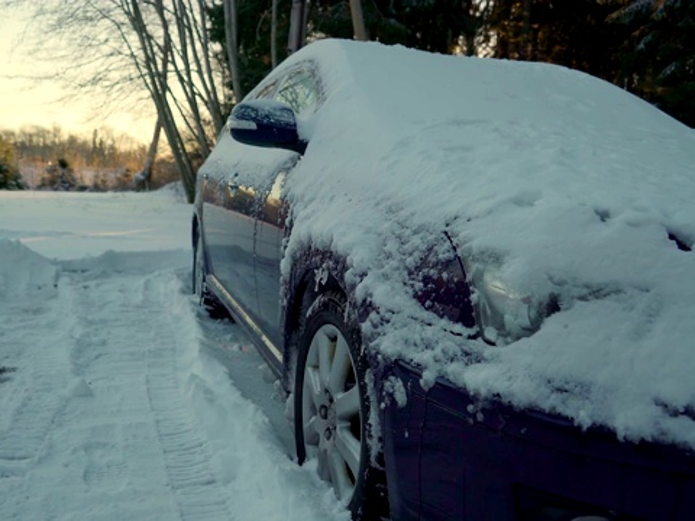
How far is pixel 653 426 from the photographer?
40.3 inches

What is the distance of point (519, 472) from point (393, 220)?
0.71 metres

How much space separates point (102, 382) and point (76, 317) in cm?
138

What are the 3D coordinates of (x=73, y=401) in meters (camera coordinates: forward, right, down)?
(2.88, -1.31, 0.67)

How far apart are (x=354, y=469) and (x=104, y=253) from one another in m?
5.36

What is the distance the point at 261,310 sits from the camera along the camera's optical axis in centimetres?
277

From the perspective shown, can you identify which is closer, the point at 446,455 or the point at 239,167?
the point at 446,455

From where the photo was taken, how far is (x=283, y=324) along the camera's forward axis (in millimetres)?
2315

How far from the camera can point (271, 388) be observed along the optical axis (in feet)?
10.5

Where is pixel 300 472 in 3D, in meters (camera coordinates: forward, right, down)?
(2.10, -0.16, 0.73)

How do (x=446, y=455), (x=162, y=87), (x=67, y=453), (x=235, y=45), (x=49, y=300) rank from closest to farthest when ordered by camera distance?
(x=446, y=455) → (x=67, y=453) → (x=49, y=300) → (x=235, y=45) → (x=162, y=87)

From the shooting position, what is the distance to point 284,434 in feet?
8.62

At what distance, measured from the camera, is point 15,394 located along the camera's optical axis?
2.95 meters

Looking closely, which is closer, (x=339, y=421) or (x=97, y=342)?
(x=339, y=421)

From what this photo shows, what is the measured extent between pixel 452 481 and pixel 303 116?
184 cm

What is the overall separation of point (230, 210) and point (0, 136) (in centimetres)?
3428

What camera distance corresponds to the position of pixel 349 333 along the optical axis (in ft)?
5.45

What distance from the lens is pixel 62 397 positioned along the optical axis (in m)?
2.92

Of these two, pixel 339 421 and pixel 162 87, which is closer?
pixel 339 421

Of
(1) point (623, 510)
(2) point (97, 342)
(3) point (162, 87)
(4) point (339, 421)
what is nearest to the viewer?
(1) point (623, 510)

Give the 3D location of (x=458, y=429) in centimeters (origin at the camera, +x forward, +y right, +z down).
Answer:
(126, 23, 35)

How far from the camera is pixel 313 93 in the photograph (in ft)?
8.98

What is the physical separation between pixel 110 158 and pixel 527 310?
58.1m
